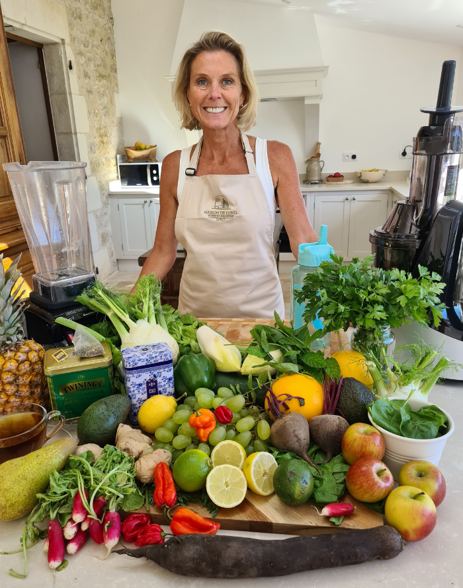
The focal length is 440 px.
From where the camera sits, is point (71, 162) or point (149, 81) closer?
point (71, 162)

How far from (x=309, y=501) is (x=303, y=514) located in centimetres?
3

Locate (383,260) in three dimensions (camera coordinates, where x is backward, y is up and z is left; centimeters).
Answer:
(-122, 9, -42)

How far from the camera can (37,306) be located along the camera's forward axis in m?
1.19

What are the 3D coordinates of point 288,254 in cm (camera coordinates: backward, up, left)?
(-516, 46, -66)

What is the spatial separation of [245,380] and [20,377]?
0.51 metres

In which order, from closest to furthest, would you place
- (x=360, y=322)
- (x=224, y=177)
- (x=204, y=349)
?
(x=360, y=322) → (x=204, y=349) → (x=224, y=177)

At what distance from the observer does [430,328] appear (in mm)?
1119

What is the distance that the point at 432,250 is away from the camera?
1.10 meters

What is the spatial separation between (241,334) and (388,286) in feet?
1.82

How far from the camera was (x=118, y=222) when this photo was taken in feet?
17.3

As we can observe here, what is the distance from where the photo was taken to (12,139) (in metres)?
3.20

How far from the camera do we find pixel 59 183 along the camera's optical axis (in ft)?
4.96

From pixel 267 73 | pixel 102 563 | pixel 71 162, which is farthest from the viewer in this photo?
pixel 267 73

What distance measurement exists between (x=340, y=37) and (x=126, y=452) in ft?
18.0

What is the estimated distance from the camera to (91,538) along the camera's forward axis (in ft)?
2.38

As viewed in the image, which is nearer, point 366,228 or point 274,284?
point 274,284

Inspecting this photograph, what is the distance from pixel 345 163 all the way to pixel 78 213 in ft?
15.0

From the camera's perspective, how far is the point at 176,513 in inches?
28.3

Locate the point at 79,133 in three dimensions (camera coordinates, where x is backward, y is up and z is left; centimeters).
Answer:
(-445, 161, 153)

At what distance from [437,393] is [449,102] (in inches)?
28.8

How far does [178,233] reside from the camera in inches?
69.3

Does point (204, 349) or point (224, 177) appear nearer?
point (204, 349)
